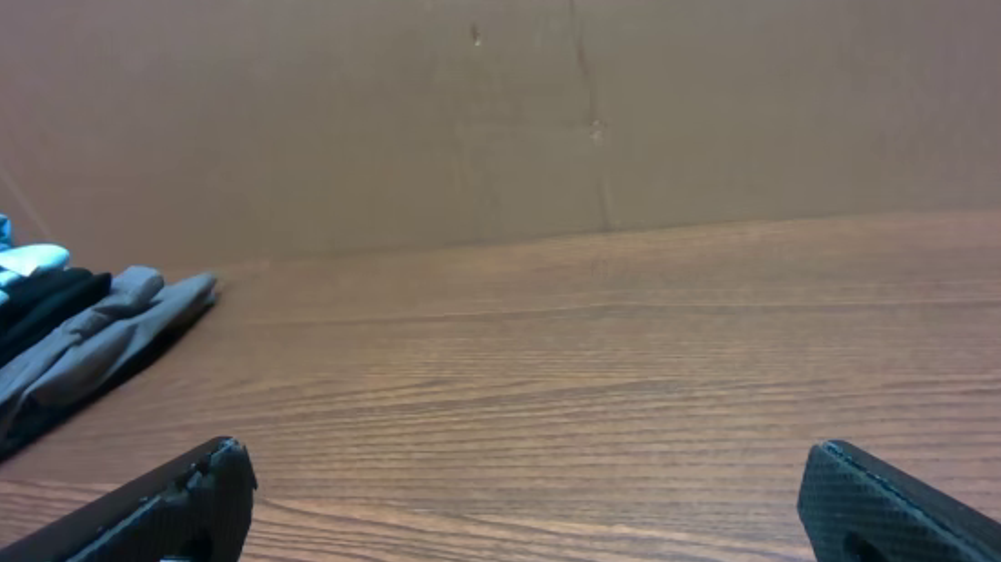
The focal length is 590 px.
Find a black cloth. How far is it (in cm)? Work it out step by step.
Location: (55, 293)
Edges: (7, 298), (36, 340)
Span in the image = sqrt((36 - 7)**2 + (340 - 298)**2) = 51 px
Real span ~ 4.1 cm
Distance = focal length * real span / span in the image = 590 * 4.1 / 51 = 47.4 cm
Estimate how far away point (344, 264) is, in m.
0.71
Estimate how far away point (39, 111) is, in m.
0.74
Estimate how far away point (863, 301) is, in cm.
44.0
